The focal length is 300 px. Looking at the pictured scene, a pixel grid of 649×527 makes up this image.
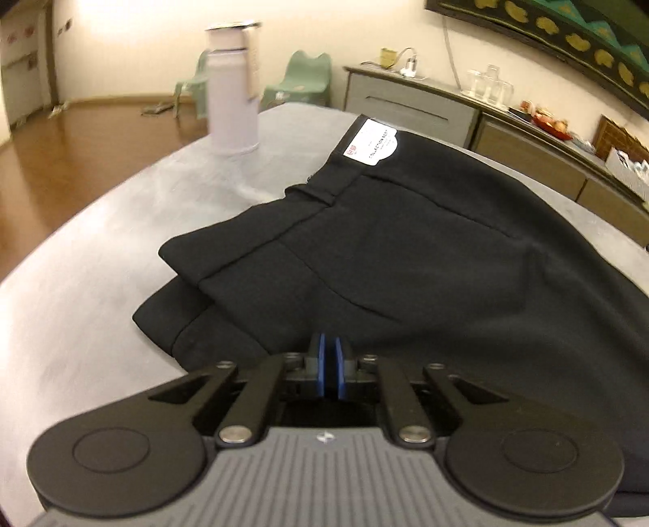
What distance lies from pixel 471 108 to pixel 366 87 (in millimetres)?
480

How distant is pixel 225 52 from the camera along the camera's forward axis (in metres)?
0.24

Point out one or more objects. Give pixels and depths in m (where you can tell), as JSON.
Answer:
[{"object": "white bottle", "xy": [233, 89], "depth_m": 0.277}, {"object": "white label", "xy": [373, 142]}, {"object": "long sideboard", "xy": [467, 118], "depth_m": 1.061}, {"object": "grey table", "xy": [101, 264], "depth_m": 0.177}]

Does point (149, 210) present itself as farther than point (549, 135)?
No

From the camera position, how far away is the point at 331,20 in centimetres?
123.8

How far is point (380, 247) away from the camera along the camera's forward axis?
0.21 metres

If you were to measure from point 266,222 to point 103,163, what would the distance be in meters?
1.61

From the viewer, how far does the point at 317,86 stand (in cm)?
138.7

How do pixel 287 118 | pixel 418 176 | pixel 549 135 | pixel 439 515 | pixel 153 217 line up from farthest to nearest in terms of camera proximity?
pixel 549 135, pixel 287 118, pixel 418 176, pixel 153 217, pixel 439 515

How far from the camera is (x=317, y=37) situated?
1336mm

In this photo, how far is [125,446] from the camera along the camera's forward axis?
0.158 feet

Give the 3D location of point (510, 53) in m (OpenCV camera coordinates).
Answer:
(0.921, -1.110, 0.979)

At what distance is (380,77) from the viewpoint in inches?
44.07

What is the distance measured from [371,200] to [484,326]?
0.14 metres

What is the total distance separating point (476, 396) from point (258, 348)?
0.10 metres

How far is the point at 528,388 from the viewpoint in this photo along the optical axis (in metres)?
0.14

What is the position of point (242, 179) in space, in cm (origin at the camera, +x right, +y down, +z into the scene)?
(-7.7, -8.9, 26.3)

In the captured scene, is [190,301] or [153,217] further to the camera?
[153,217]
